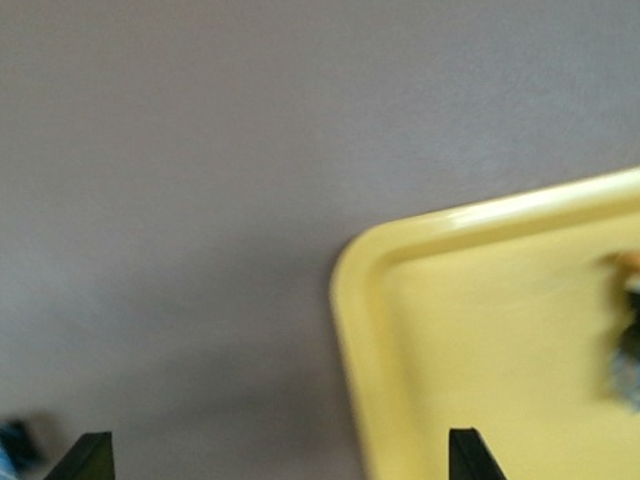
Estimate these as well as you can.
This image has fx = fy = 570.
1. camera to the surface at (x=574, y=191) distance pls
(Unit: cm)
27.8 centimetres
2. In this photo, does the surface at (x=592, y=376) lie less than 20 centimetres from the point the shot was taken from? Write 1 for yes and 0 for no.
0
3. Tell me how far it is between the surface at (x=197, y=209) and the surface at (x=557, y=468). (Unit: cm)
24.8 centimetres
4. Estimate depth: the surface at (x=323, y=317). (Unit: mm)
324 millimetres
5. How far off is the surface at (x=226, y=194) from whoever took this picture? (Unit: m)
0.328 metres
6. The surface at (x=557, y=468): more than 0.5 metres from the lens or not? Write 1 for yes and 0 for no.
0
